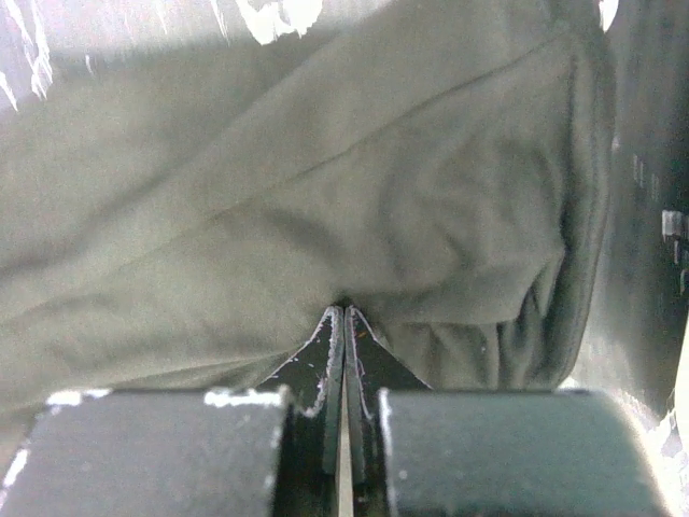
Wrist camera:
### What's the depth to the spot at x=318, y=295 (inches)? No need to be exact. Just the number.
6

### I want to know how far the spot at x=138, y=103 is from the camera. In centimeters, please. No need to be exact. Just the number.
14

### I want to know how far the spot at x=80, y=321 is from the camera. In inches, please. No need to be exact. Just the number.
6

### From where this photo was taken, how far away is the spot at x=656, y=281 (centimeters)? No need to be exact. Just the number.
15

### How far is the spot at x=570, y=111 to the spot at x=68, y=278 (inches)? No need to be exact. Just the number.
7

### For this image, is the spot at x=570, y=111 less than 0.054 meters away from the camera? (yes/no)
no

